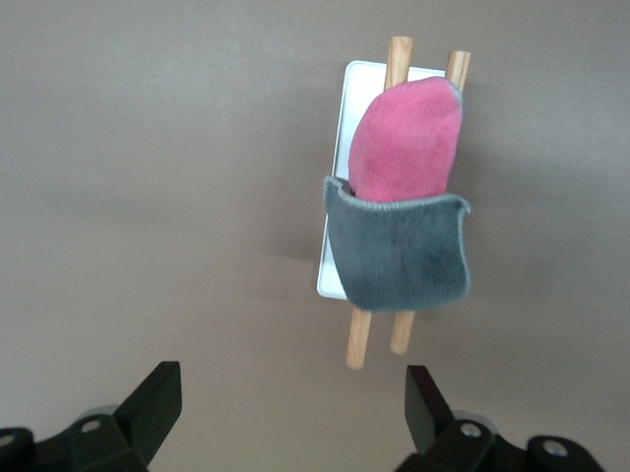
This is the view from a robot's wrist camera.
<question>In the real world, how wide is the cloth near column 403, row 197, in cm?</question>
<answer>7.2 centimeters</answer>
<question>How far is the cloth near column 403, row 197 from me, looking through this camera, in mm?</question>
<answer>263 millimeters</answer>
